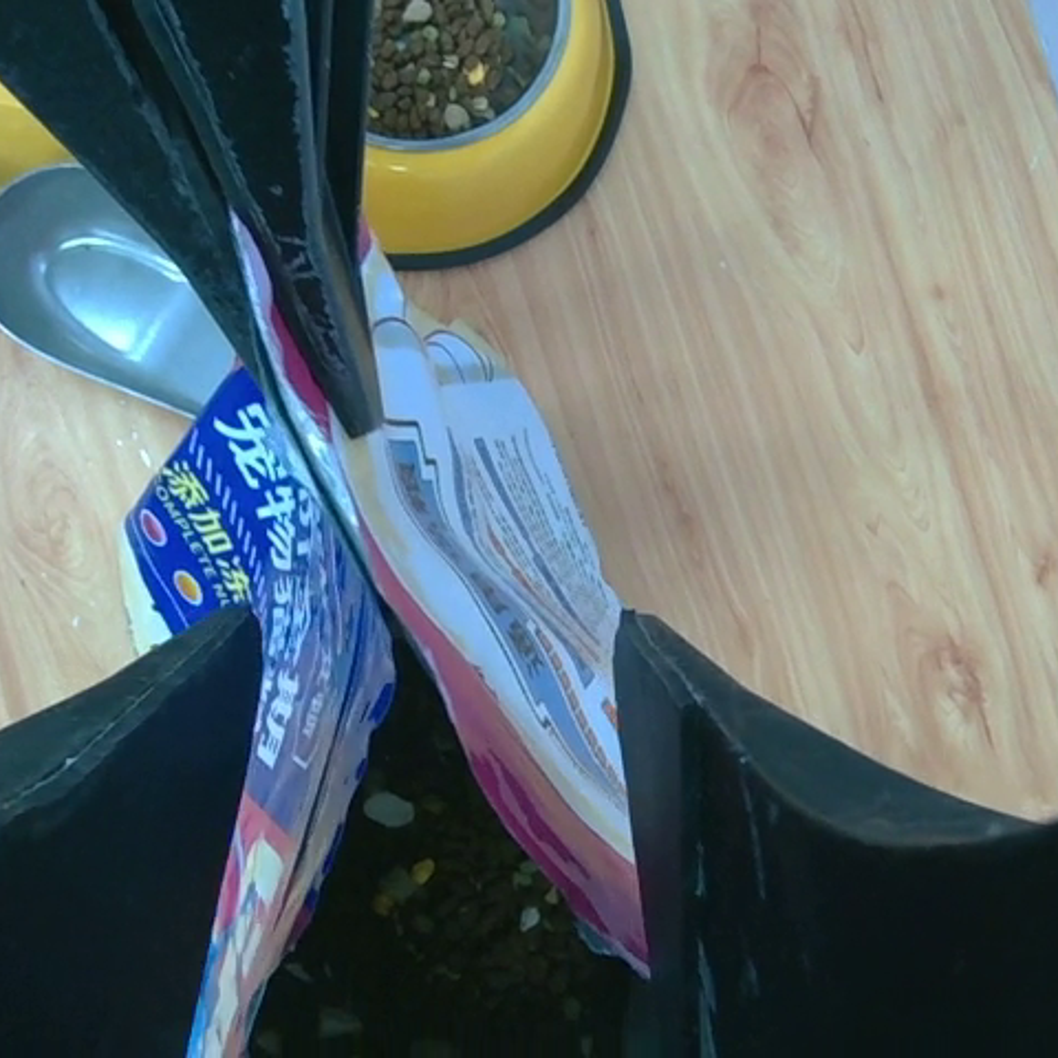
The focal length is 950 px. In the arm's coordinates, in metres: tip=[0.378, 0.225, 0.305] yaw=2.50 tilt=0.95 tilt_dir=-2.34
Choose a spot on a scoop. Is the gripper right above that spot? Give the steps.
Scoop: pixel (80, 287)
Spot straight below the gripper: (352, 599)
Gap right in the image ~ -0.121 m
Gap up in the image ~ 0.139 m
Image right, in the arm's axes = (cos(yaw), sin(yaw)) = (cos(2.50), sin(2.50)) = (-0.801, 0.598)
Image up, in the arm's axes = (-sin(yaw), cos(yaw)) = (-0.598, -0.801)
Move = gap right * image right + gap up * image up = -0.121 * (-0.801, 0.598) + 0.139 * (-0.598, -0.801) = (0.014, -0.184) m
New position = tip + move = (0.378, 0.225) + (0.014, -0.184) = (0.392, 0.041) m
Distance to move = sqrt(0.014**2 + (-0.184)**2) = 0.185 m
Lined up (within 0.02 m)? 0.185 >= 0.02, so no
